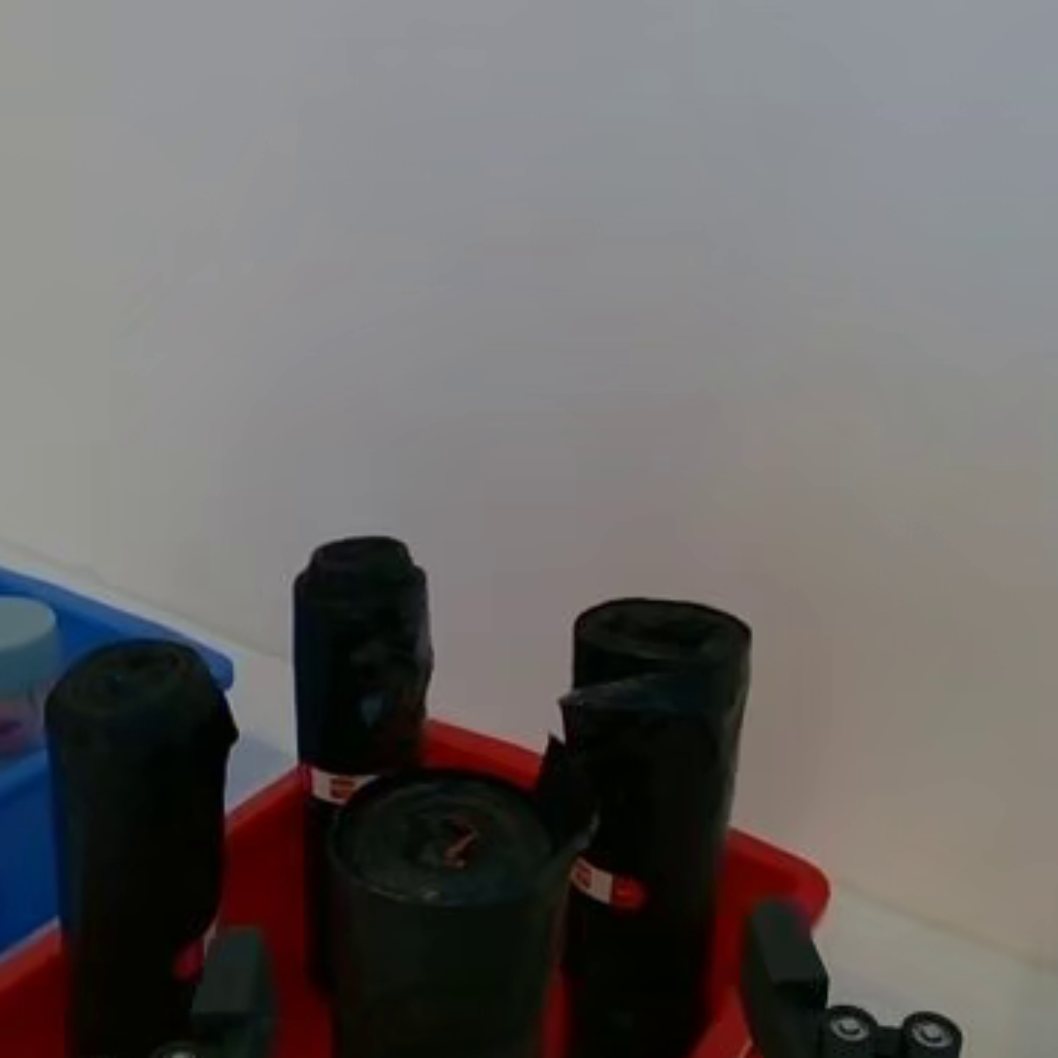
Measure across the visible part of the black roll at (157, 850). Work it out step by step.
Actual size ≈ 3.8 cm
Endpoints: (58, 857), (224, 846)
Apparent size = √((224 - 58)² + (857 - 846)²) = 166 px
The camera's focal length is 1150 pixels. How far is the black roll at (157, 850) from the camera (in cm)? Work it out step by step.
Depth = focal length · actual size / apparent size = 1150 · 3.8 / 166 = 26.3 cm
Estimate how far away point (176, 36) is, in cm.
52.4
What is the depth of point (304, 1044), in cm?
38.0
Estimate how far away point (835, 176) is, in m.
0.39
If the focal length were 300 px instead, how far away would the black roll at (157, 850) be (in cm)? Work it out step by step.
Depth = focal length · actual size / apparent size = 300 · 3.8 / 166 = 6.9 cm
